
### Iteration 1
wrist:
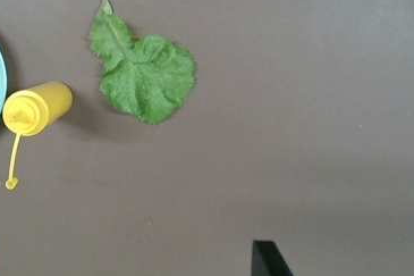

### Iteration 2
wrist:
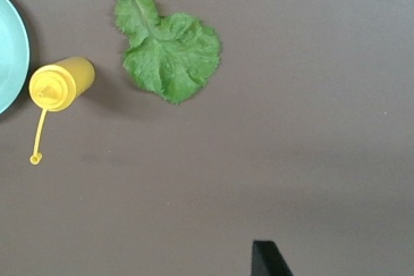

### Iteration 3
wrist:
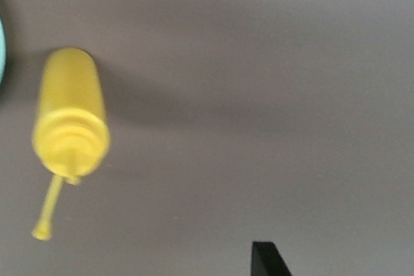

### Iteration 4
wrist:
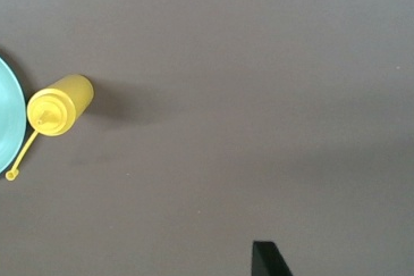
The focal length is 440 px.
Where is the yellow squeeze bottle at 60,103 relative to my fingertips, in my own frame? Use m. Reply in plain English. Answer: Measured from the fingertips in the gripper frame, the yellow squeeze bottle at 60,103 lies 0.079 m left, 0.016 m up and 0.267 m forward.
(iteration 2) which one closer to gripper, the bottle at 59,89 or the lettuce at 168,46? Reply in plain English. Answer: If you compare the bottle at 59,89 and the lettuce at 168,46, the one nearest the gripper jaws is the bottle.
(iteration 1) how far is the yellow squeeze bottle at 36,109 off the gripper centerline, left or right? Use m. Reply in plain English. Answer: The arm's lateral step to align the jaws with the yellow squeeze bottle at 36,109 is 0.106 m left.
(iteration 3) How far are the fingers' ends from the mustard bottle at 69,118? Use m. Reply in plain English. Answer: Measured at the fingertips, my distance to the mustard bottle at 69,118 is 0.127 m.
